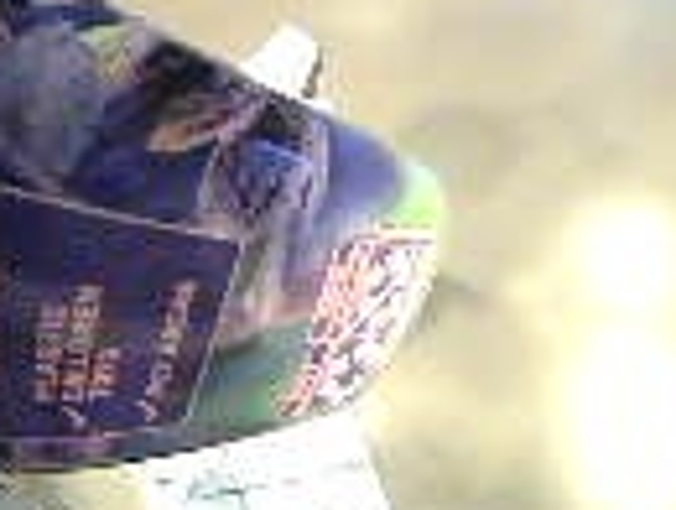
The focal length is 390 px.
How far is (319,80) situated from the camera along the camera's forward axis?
1.192 feet

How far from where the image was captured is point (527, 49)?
324 millimetres

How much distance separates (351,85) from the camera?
1.166 feet

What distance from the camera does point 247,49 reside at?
387 mm

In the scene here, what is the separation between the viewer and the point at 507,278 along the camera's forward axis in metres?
0.299

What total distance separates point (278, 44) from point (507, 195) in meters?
0.269

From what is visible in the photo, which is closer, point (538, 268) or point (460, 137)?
point (538, 268)

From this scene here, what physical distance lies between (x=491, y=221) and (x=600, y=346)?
0.142 m

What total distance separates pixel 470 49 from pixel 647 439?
1.319 feet

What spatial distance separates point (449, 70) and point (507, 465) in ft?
1.168

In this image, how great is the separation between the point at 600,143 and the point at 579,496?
318 millimetres

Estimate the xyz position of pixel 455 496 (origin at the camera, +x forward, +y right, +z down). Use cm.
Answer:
(28.1, 8.1, 19.6)

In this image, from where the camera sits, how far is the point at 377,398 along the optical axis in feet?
1.008

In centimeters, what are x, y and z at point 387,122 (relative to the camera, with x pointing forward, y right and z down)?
(34.1, 4.2, -12.0)

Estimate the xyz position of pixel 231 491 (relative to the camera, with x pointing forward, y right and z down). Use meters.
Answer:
(0.314, -0.099, 0.199)

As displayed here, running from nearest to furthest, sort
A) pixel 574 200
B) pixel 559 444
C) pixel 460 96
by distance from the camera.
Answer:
pixel 559 444, pixel 574 200, pixel 460 96

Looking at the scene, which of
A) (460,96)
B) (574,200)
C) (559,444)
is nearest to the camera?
(559,444)

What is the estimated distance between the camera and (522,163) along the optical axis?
31.0 cm

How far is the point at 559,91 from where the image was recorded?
312 millimetres

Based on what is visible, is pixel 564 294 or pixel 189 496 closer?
pixel 564 294

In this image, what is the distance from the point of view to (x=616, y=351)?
26.8cm

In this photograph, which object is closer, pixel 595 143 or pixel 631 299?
pixel 631 299

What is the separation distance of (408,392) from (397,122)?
23.2cm
